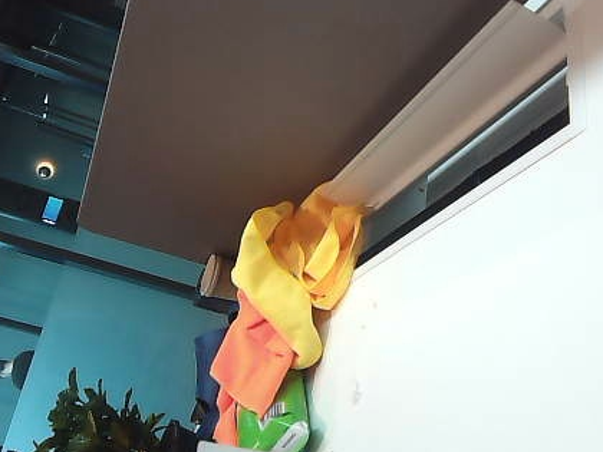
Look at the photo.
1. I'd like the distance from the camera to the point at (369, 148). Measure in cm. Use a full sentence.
The camera sees the point at (369, 148) at a depth of 71.9 centimetres.
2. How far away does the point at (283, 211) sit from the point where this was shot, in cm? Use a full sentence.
The z-distance from the camera to the point at (283, 211) is 86.1 centimetres.
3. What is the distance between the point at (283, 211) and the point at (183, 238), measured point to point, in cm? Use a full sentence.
The segment joining the point at (283, 211) and the point at (183, 238) has a length of 26.6 centimetres.
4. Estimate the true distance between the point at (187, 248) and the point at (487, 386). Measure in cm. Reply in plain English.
Straight-line distance, the point at (187, 248) to the point at (487, 386): 68.8 centimetres.
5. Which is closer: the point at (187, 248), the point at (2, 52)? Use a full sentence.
Of the point at (187, 248) and the point at (2, 52), the one in front from the camera's view is the point at (187, 248).
